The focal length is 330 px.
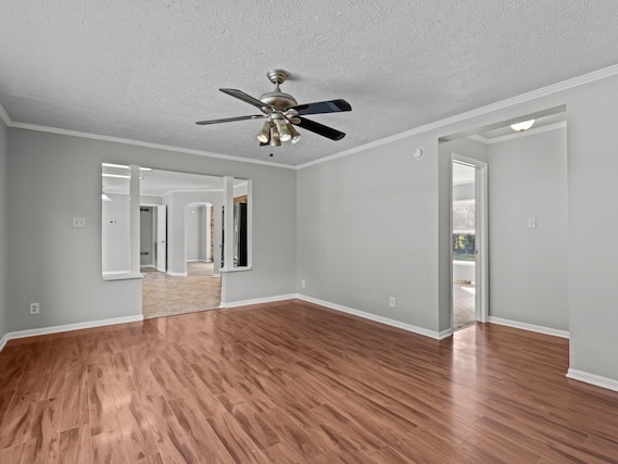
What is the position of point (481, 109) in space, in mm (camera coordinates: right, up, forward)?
(1735, 1234, 3383)

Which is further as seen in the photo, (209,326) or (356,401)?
(209,326)

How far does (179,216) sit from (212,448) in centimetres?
870

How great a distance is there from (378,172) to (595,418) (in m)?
3.31

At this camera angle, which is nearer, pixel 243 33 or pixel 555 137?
pixel 243 33

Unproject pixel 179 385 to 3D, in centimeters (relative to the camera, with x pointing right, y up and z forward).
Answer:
(-103, -122, 263)

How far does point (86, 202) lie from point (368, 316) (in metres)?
4.05

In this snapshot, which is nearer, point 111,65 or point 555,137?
point 111,65

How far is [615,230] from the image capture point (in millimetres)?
2607

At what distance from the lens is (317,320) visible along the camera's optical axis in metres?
4.69

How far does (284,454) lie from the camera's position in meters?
1.83

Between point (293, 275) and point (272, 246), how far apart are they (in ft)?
2.38

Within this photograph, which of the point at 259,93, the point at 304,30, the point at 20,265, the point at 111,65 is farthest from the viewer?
the point at 20,265

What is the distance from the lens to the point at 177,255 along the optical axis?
949 cm

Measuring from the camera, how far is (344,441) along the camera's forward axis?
1.95 meters

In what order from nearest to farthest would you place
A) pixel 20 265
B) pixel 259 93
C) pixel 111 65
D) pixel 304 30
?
pixel 304 30 < pixel 111 65 < pixel 259 93 < pixel 20 265

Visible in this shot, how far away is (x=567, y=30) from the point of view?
212cm

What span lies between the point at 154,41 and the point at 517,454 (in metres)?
3.31

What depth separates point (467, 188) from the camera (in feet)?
25.3

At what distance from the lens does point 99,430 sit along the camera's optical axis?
2.01m

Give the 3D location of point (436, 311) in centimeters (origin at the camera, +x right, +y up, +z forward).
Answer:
(148, -92, 390)

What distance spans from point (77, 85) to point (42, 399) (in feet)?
8.26

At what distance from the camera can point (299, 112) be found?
251cm
